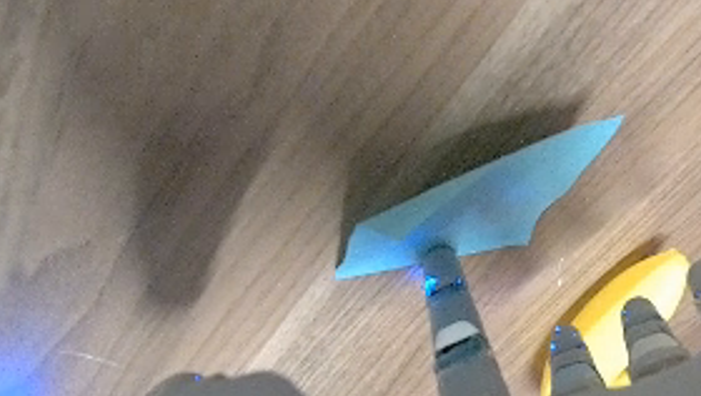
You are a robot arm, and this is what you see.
Q: Depth-wise, pixel (x=612, y=41) or the blue sticky note at (x=479, y=204): which comes first? Use a full sentence.
A: Of pixel (x=612, y=41) and the blue sticky note at (x=479, y=204), the camera is closer to pixel (x=612, y=41).
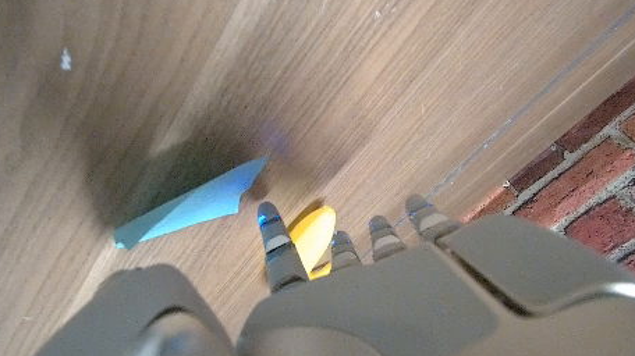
Q: Depth-wise, pixel (x=463, y=142) or the blue sticky note at (x=188, y=202): which comes first? Use a full sentence.
A: Of pixel (x=463, y=142) and the blue sticky note at (x=188, y=202), the camera is closer to the blue sticky note at (x=188, y=202).
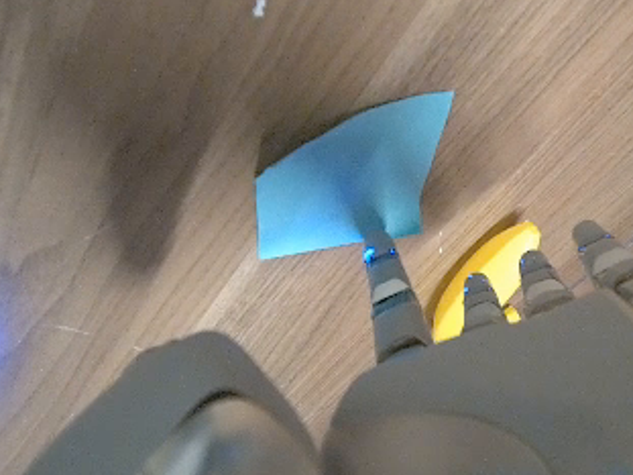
Q: Depth-wise, the blue sticky note at (x=353, y=176) or pixel (x=342, y=349): which comes first? Use a full sentence.
A: Of the blue sticky note at (x=353, y=176) and pixel (x=342, y=349), the camera is closer to the blue sticky note at (x=353, y=176).
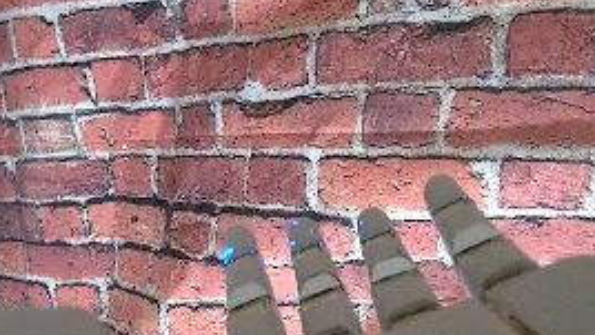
Q: Depth-wise, pixel (x=238, y=54) or pixel (x=471, y=18): which comes first? Use a full sentence.
A: Of pixel (x=238, y=54) and pixel (x=471, y=18), the camera is closer to pixel (x=471, y=18).
